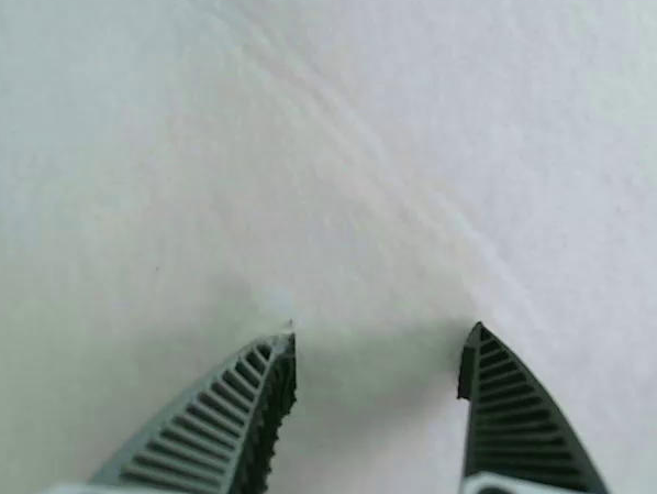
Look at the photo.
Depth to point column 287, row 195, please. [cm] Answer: 14.4 centimeters
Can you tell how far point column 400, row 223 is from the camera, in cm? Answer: 14.2 centimeters
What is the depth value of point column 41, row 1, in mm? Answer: 136 millimeters
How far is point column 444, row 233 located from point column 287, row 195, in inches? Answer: 1.8 inches
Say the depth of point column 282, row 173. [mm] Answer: 144 millimeters
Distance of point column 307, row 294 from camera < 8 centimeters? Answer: no
